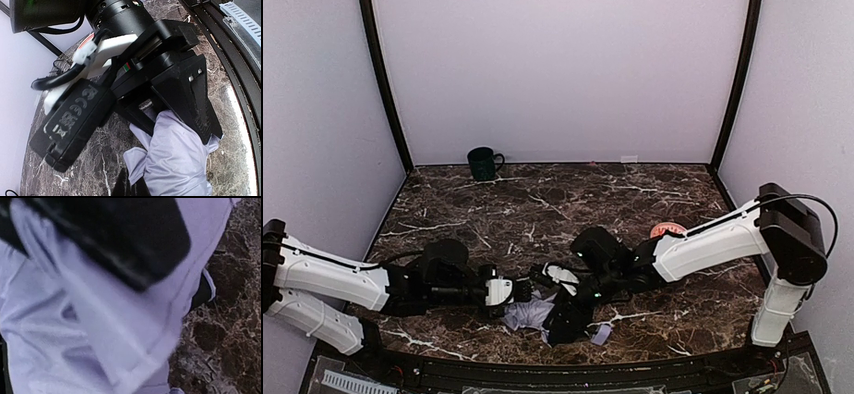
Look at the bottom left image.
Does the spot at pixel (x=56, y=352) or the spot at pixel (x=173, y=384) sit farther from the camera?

spot at pixel (x=173, y=384)

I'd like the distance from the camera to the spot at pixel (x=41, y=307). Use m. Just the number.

0.057

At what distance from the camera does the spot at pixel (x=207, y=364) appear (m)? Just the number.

0.138

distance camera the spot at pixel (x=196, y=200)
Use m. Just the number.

0.069

